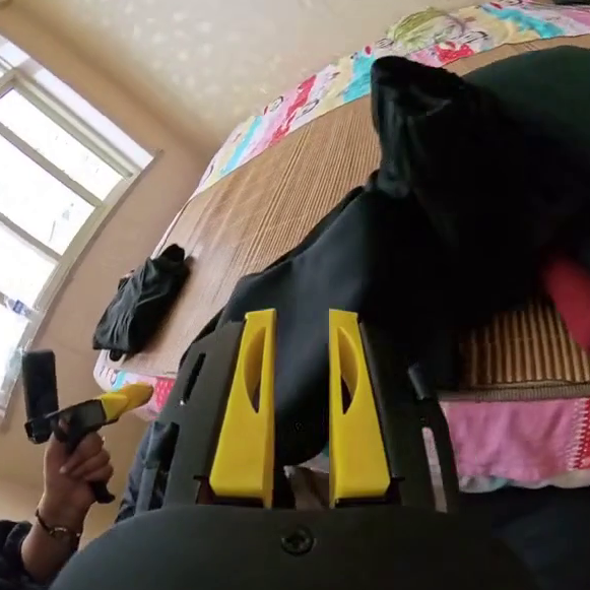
**Say the depth of pixel (193,239).**
2.9 feet.

**Report the depth value at pixel (181,90).**
4.8 feet.

**What is the depth value of pixel (66,162)?**
4.5 feet.

